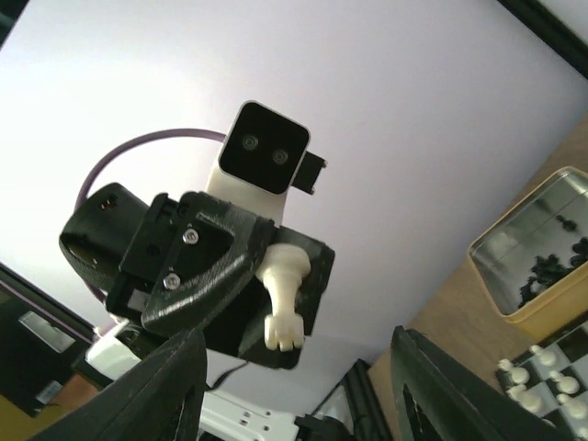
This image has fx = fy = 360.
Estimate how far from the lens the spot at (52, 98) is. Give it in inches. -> 26 in.
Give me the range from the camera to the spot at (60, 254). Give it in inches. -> 28 in.
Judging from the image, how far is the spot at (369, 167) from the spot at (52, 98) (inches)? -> 24 in.
